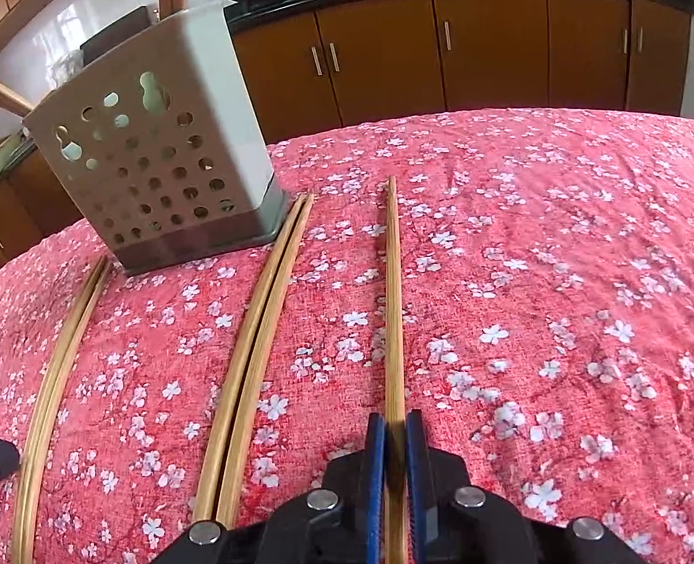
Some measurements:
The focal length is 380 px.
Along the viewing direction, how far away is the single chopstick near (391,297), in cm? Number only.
16.4
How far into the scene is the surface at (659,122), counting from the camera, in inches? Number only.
10.4
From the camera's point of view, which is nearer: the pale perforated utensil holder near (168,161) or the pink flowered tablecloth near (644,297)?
pink flowered tablecloth
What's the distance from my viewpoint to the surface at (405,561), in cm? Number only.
8.9
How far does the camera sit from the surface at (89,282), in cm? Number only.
25.6
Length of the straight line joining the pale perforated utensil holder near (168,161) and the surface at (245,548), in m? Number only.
0.188
